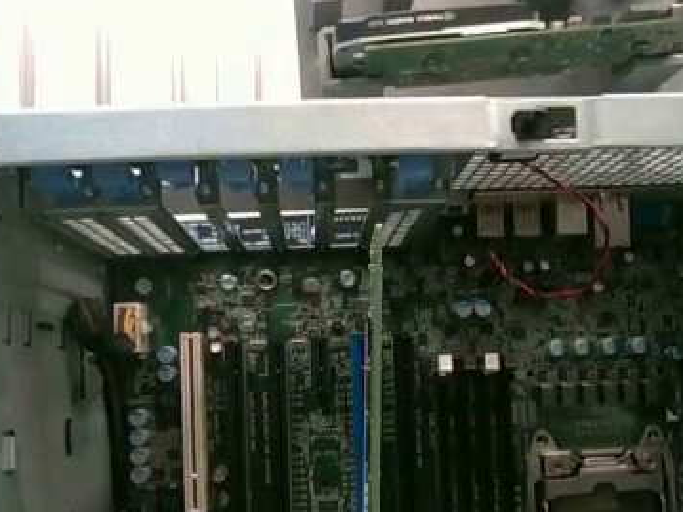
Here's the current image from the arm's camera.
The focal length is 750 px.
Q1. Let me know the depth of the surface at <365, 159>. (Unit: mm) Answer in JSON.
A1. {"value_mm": 267}

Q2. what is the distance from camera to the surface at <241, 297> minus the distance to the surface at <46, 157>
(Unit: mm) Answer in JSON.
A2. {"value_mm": 146}

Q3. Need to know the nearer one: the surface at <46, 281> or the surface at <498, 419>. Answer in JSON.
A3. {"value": "surface at <46, 281>"}

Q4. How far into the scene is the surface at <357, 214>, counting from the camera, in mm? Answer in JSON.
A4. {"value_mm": 290}

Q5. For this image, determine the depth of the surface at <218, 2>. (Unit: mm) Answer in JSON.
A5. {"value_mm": 412}

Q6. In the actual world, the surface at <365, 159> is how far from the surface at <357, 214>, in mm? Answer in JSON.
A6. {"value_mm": 29}

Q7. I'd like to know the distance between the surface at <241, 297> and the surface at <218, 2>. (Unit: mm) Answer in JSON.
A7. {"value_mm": 159}

